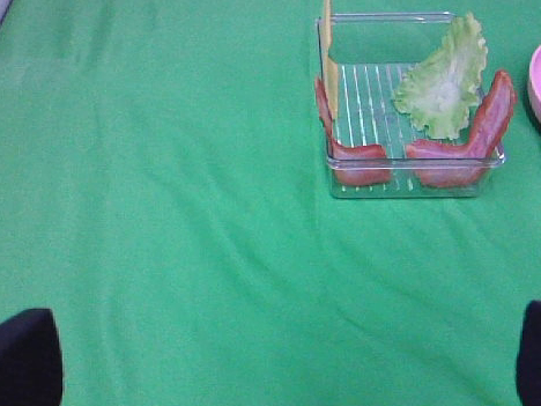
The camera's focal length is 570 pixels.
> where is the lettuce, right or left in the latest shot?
right
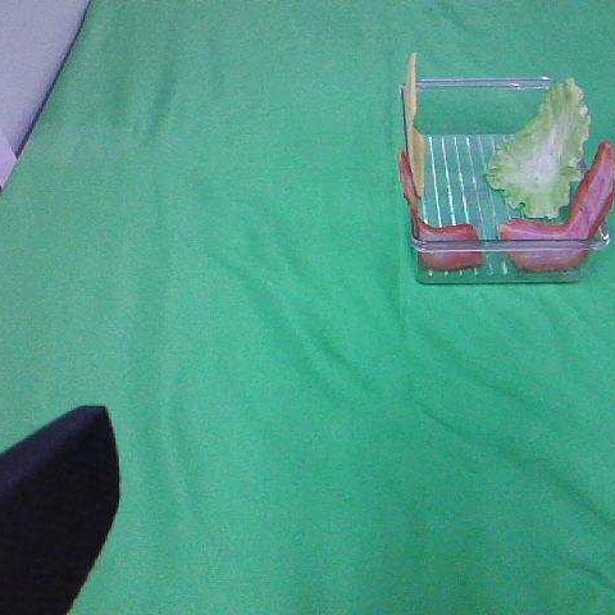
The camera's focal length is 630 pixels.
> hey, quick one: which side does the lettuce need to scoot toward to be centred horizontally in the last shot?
left
